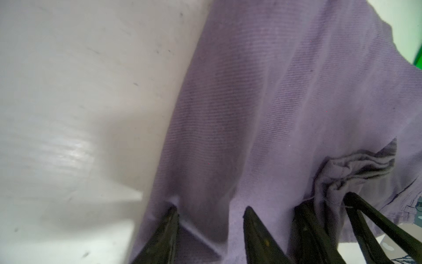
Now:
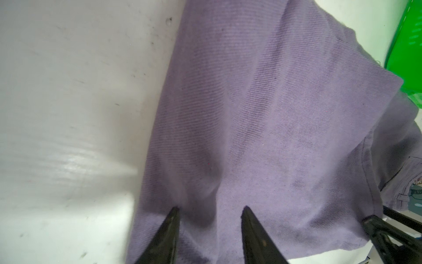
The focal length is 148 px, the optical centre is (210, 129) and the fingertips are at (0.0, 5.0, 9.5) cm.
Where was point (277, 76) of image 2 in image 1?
[313, 69]
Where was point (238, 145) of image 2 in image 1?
[262, 143]
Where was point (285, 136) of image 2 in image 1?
[310, 138]
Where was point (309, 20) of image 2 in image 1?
[354, 7]
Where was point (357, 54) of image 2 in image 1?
[395, 52]
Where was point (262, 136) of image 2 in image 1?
[289, 136]
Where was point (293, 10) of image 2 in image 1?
out of view
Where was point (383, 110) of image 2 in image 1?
[413, 117]
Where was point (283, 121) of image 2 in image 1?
[310, 121]
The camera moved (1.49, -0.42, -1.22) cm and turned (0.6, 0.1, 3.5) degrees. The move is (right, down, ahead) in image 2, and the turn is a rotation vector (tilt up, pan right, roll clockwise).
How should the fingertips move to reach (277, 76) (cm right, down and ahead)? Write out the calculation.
Same point in image 1: (313, 69)
Lens distortion: small
Without the rotation = (313, 69) rotated by (-0.6, -0.1, -3.5) degrees = (308, 65)
Disparity in x = 308 − 277 = 31 px
Pixels from centre = 308 − 210 = 98 px
Depth = (focal length × move right − pixels from centre × move ahead) ÷ disparity = (148 × 1.49 − 98 × (-1.22)) ÷ 31 = (220.52 − (-119.56)) ÷ 31 = 340.08 ÷ 31 = 11.0 cm
Right of the camera ≈ 5.0 cm
Down from the camera ≈ -3.6 cm
Offset = (right, down, depth) − fingertips = (5.0, -3.6, 11.0) − (0.0, 5.0, 9.5) = (5.0, -8.6, 1.5) cm
Would the fingertips close on that exact spot? no
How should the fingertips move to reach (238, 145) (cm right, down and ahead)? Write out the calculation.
Same point in image 1: (262, 143)
Lens distortion: small
Without the rotation = (262, 143) rotated by (-0.6, -0.1, -3.5) degrees = (263, 141)
Disparity in x = 263 − 238 = 25 px
Pixels from centre = 263 − 210 = 53 px
Depth = (focal length × move right − pixels from centre × move ahead) ÷ disparity = (148 × 1.49 − 53 × (-1.22)) ÷ 25 = (220.52 − (-64.66)) ÷ 25 = 285.18 ÷ 25 = 11.4 cm
Right of the camera = (x − centre x) × depth ÷ focal length = (238 − 210) × 11.4 ÷ 148 = 2.2 cm
Down from the camera = (y − centre y) × depth ÷ focal length = (145 − 129) × 11.4 ÷ 148 = 1.2 cm
Offset = (right, down, depth) − fingertips = (2.2, 1.2, 11.4) − (0.0, 5.0, 9.5) = (2.2, -3.8, 1.9) cm
Would the fingertips close on that exact spot? no
